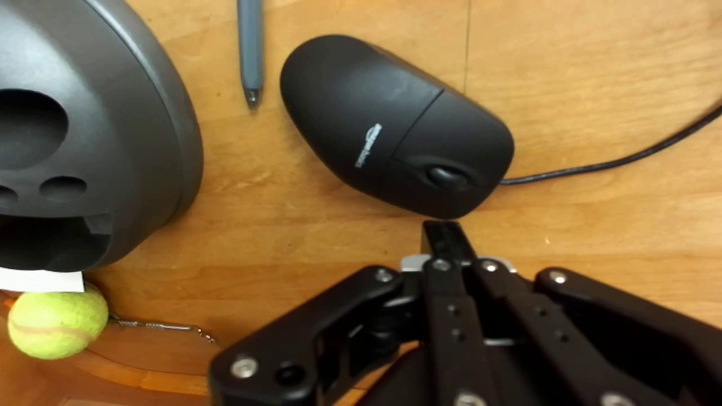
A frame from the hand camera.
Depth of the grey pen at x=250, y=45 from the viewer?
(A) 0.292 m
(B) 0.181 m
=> B
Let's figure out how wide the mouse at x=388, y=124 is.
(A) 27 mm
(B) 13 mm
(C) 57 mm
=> C
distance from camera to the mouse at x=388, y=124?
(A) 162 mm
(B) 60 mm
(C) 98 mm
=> A
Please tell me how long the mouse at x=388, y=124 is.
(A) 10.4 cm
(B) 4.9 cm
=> A
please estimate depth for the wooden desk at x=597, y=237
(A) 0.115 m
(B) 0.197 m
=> B
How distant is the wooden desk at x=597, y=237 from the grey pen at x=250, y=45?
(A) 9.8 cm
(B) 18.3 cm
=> B
